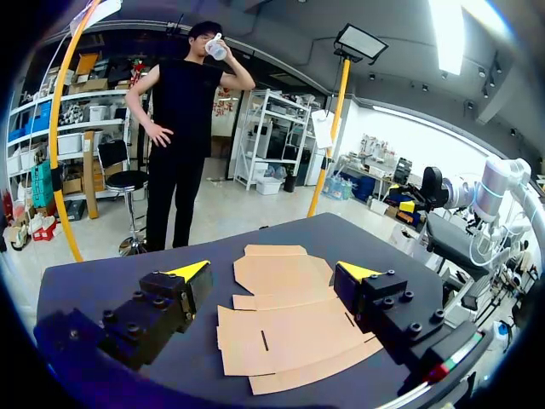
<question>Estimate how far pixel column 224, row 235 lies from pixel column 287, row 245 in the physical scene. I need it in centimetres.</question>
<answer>135 centimeters</answer>
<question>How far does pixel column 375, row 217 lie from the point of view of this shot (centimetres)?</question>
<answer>323 centimeters</answer>
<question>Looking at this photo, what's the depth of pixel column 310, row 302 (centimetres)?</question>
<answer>34 centimeters</answer>
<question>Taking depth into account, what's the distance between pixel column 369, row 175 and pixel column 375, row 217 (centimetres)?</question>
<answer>120 centimeters</answer>
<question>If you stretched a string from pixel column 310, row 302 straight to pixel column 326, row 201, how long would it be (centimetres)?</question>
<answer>330 centimeters</answer>
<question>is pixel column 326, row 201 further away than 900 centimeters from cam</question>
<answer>no</answer>
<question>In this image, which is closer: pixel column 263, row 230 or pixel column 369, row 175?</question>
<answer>pixel column 263, row 230</answer>
